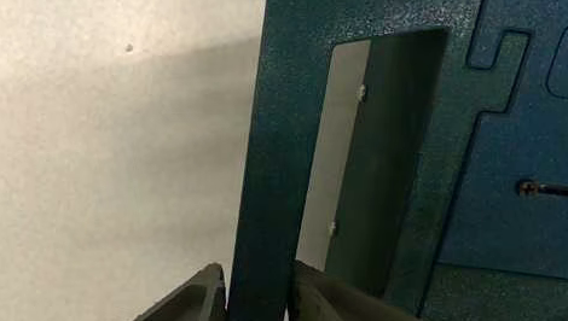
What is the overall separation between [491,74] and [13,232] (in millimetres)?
193

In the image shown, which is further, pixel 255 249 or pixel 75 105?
pixel 75 105

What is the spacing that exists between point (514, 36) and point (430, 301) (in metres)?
0.063

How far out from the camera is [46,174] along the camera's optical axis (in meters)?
0.204

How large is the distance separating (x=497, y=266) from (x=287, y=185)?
2.12 inches

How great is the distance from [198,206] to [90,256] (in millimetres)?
55

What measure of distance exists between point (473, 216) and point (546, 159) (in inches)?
0.75

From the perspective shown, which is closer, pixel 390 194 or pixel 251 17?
pixel 390 194

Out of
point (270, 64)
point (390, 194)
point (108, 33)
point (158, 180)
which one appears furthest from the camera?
point (158, 180)

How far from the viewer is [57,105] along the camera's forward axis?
0.638ft

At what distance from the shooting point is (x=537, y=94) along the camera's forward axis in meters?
0.116

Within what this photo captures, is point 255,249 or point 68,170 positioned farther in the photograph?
point 68,170

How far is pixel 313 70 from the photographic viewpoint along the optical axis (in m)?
0.113

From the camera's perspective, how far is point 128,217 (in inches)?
8.36

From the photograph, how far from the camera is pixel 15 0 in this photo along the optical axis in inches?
7.12

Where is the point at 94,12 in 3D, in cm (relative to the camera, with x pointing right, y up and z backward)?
(-6.8, 5.3, -18.4)

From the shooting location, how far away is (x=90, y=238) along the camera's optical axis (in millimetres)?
215

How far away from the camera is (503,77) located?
0.375 feet

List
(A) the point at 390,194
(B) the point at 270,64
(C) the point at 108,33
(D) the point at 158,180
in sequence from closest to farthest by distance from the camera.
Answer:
(B) the point at 270,64, (A) the point at 390,194, (C) the point at 108,33, (D) the point at 158,180

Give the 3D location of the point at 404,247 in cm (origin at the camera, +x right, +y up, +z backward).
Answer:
(2.8, -2.1, -12.6)

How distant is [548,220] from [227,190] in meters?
0.118

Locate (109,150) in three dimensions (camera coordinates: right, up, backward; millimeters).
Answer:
(-69, 4, -202)

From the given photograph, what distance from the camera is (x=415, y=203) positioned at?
123mm
